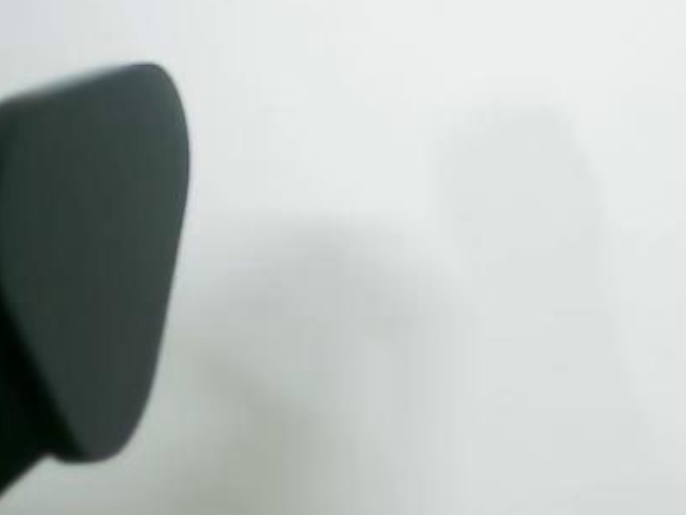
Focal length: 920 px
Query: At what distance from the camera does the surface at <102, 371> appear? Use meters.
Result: Estimated at 0.095 meters.
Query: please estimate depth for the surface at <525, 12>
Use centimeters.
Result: About 20.5 centimeters.
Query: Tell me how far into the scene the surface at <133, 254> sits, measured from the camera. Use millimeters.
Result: The camera is 101 millimeters from the surface at <133, 254>.
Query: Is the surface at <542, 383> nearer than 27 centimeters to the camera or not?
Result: yes
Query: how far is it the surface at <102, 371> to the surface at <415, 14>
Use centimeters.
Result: approx 14.4 centimeters
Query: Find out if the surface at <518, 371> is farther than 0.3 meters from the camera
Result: no
